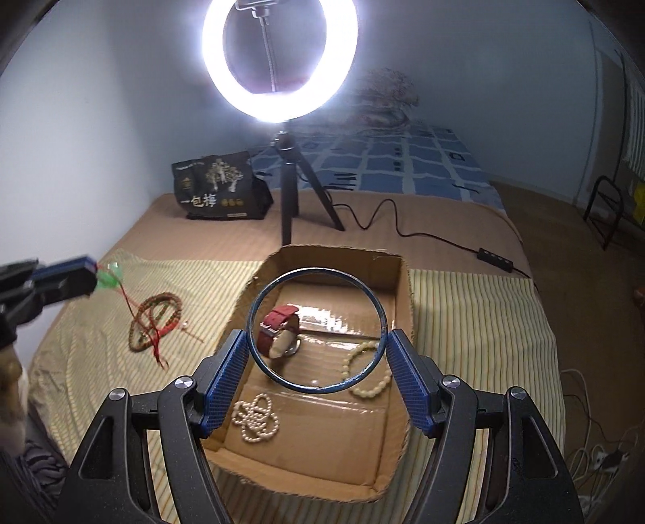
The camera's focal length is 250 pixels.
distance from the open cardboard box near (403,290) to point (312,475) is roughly 214 millimetres
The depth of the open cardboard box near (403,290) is 263 millimetres.
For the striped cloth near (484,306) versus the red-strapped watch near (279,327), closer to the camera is the red-strapped watch.
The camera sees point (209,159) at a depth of 444 millimetres.
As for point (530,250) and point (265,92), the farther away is point (530,250).
